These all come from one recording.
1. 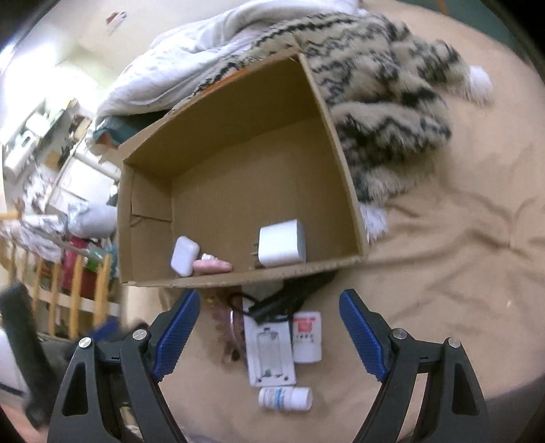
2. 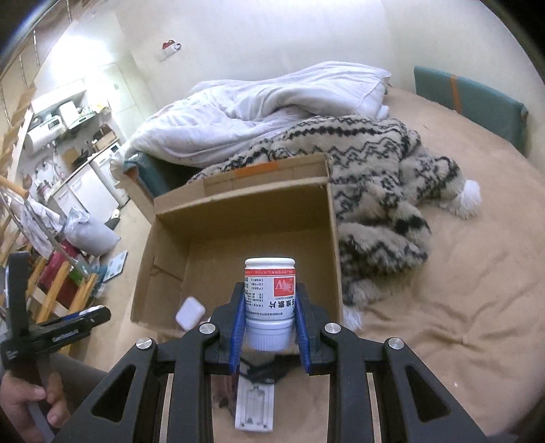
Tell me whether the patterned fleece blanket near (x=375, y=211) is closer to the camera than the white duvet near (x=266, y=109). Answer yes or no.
Yes.
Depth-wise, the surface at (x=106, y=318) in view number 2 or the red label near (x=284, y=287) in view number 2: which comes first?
red label near (x=284, y=287) in view number 2
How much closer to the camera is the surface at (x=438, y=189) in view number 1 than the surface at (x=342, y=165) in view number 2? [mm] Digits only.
221
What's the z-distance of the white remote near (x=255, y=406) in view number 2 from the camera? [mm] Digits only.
190
